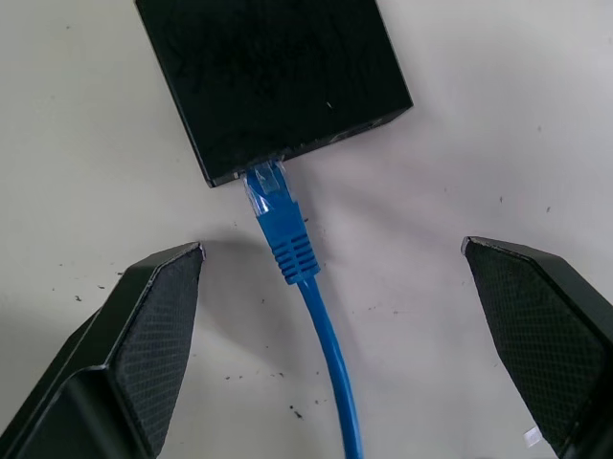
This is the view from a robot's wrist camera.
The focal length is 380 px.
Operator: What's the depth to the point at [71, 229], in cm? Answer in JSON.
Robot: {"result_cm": 9.6}
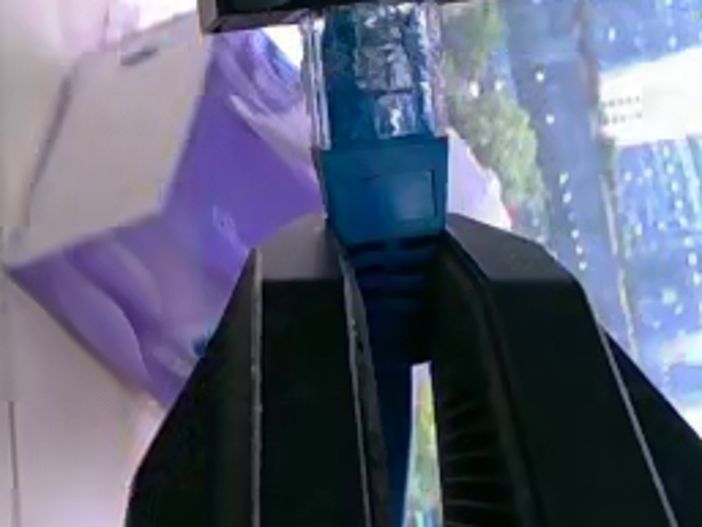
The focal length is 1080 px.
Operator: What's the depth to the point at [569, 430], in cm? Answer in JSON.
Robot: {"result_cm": 7.0}
